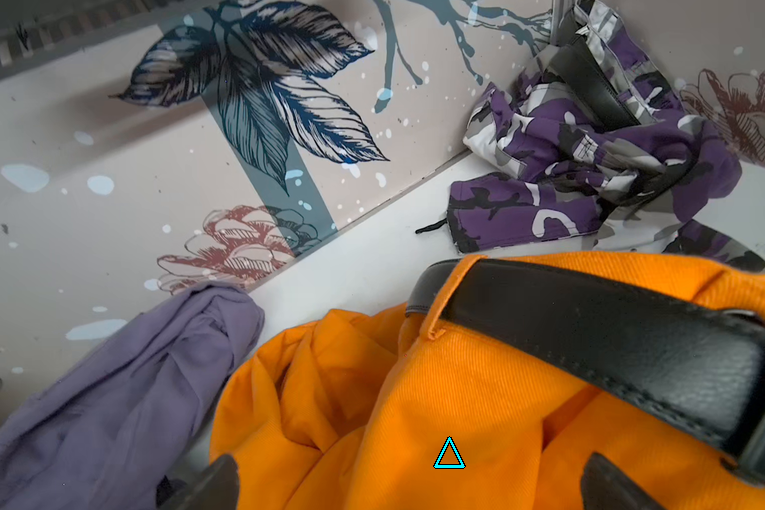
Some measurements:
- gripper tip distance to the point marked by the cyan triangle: 5.7cm
